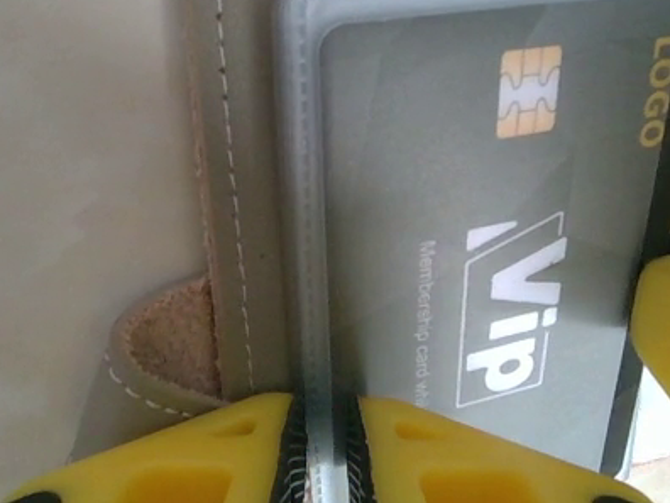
<question>What direction, left or right, puts the gripper in line with the grey VIP card at x=467, y=212? Tell me briefly.</question>
<answer>Easy: right.</answer>
<question>Which horizontal and vertical shift centers the end effector on the card holder at x=244, y=109? Answer in a sentence.</question>
<answer>Slide 0.4 inches to the left and 1.8 inches up.</answer>
